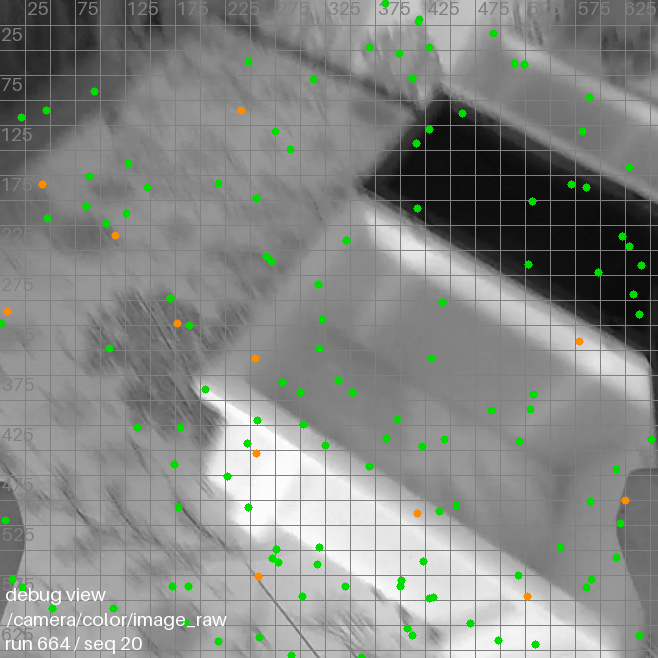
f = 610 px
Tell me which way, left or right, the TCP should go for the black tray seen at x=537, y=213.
right
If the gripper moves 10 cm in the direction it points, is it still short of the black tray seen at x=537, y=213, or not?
Yes
